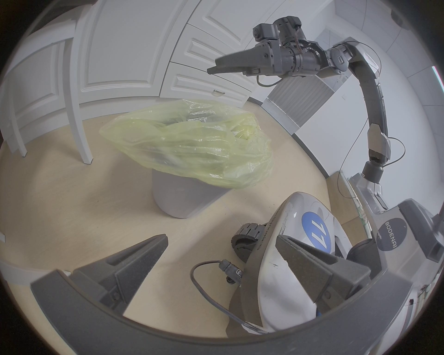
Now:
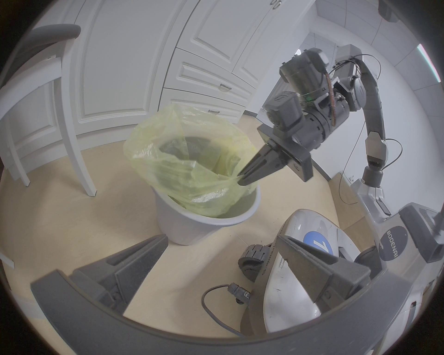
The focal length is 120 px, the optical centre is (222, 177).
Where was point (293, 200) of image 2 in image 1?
[290, 190]
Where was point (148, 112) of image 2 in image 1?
[152, 85]
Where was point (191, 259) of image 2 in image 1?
[184, 232]
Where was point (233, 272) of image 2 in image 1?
[225, 249]
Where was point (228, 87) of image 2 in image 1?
hidden
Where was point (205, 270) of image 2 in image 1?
[197, 245]
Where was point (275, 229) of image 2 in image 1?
[270, 214]
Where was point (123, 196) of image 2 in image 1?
[119, 165]
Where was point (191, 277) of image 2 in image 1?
[182, 251]
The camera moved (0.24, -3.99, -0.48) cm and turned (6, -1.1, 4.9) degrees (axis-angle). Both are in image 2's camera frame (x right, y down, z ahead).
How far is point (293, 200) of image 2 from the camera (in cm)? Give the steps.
In image 1: (290, 190)
Lens distortion: too large to triangulate
Estimated depth ~ 77.5 cm
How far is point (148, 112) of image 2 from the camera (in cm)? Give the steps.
In image 1: (152, 85)
Lens distortion: too large to triangulate
Estimated depth ~ 46.2 cm
